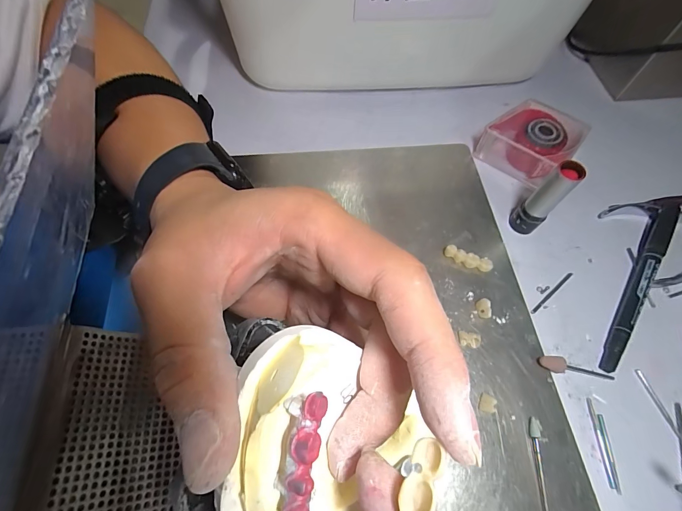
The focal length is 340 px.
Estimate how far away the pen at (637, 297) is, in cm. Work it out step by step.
Edge pixels: (666, 205), (609, 374)
Actual size across the line of sight: about 11.8 cm
Apparent size = sqrt((666 - 609)^2 + (374 - 205)^2) = 178 px
Distance from the camera = focal length * actual size / apparent size = 340 * 11.8 / 178 = 22.5 cm
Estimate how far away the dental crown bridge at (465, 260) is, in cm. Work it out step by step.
Edge pixels: (443, 249), (492, 268)
Actual size across the line of sight: about 3.6 cm
Apparent size = sqrt((492 - 443)^2 + (268 - 249)^2) = 53 px
Distance from the camera = focal length * actual size / apparent size = 340 * 3.6 / 53 = 23.1 cm
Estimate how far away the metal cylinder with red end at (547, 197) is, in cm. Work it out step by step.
Edge pixels: (513, 230), (579, 163)
Actual size across the line of sight: about 6.3 cm
Apparent size = sqrt((579 - 513)^2 + (230 - 163)^2) = 94 px
Distance from the camera = focal length * actual size / apparent size = 340 * 6.3 / 94 = 22.8 cm
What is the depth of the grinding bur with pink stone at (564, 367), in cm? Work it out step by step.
Edge pixels: (540, 366), (612, 375)
Actual size across the line of sight: about 4.3 cm
Apparent size = sqrt((612 - 540)^2 + (375 - 366)^2) = 73 px
Distance from the camera = focal length * actual size / apparent size = 340 * 4.3 / 73 = 20.0 cm
